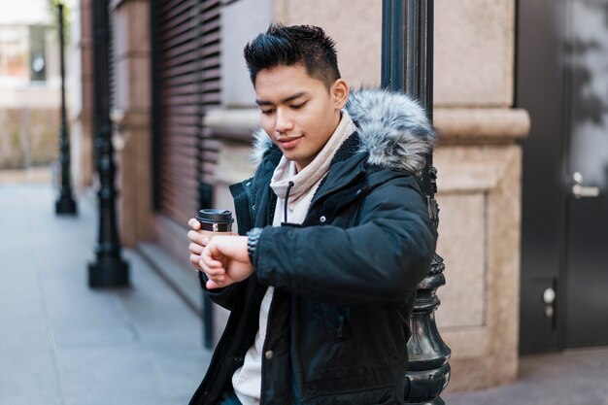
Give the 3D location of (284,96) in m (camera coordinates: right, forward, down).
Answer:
(-0.05, 2.39, -0.27)

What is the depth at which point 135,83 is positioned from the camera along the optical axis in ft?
42.6

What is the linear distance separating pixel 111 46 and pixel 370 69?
1184 cm

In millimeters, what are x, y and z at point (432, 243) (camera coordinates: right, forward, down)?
(306, 2244, 97)

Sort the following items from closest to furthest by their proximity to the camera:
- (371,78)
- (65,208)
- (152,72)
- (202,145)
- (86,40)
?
1. (371,78)
2. (202,145)
3. (152,72)
4. (65,208)
5. (86,40)

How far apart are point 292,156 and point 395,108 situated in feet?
1.03

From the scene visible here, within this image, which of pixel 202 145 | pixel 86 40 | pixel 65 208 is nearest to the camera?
pixel 202 145

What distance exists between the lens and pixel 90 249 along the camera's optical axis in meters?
13.1

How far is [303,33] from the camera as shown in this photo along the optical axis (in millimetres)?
2414

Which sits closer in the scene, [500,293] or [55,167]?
[500,293]

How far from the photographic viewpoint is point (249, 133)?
20.6 ft

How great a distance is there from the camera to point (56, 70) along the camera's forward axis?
33.1m

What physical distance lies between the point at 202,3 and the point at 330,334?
24.7 ft

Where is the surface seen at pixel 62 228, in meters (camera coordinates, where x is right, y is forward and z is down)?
(-4.00, 15.63, 0.43)

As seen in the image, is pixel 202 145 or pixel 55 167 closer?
pixel 202 145

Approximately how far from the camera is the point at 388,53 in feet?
10.5

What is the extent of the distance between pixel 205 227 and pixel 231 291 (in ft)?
0.86

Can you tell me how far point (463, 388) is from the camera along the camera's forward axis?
5.95 metres

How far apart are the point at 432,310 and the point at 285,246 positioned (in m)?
1.33

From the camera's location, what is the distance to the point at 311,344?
2396 millimetres

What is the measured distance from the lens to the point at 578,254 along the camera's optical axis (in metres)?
6.68

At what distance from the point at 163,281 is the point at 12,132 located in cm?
2209
